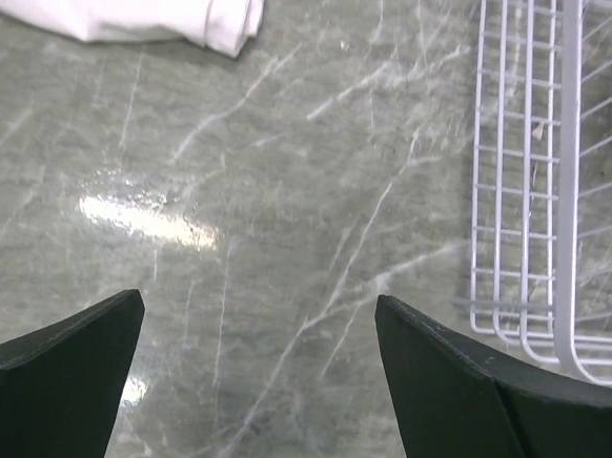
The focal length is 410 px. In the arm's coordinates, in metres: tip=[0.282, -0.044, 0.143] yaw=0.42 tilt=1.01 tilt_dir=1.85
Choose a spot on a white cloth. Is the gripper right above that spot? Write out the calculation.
White cloth: pixel (218, 24)
Spot straight below the gripper: (223, 302)
Gap right in the picture ≈ -0.012 m
Gap up in the picture ≈ 0.173 m
Picture right, in the arm's axes = (cos(yaw), sin(yaw)) = (cos(0.42), sin(0.42)) = (0.913, 0.408)
Picture up, in the arm's axes = (-sin(yaw), cos(yaw)) = (-0.408, 0.913)
Move = gap right × picture right + gap up × picture up = -0.012 × (0.913, 0.408) + 0.173 × (-0.408, 0.913) = (-0.082, 0.153) m
New position = tip + move = (0.282, -0.044) + (-0.082, 0.153) = (0.200, 0.109) m
Distance to move = √((-0.082)² + 0.153²) = 0.174 m
Lined up (within 0.02 m)? 0.174 ≥ 0.02, so no
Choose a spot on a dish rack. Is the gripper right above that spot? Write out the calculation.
Dish rack: pixel (541, 285)
Spot straight below the gripper: (223, 302)
Gap right in the picture ≈ 0.250 m
Gap up in the picture ≈ 0.015 m
Picture right, in the arm's axes = (cos(yaw), sin(yaw)) = (cos(0.42), sin(0.42)) = (0.913, 0.408)
Picture up, in the arm's axes = (-sin(yaw), cos(yaw)) = (-0.408, 0.913)
Move = gap right × picture right + gap up × picture up = 0.250 × (0.913, 0.408) + 0.015 × (-0.408, 0.913) = (0.222, 0.116) m
New position = tip + move = (0.282, -0.044) + (0.222, 0.116) = (0.504, 0.072) m
Distance to move = √(0.222² + 0.116²) = 0.250 m
Lined up (within 0.02 m)? 0.250 ≥ 0.02, so no
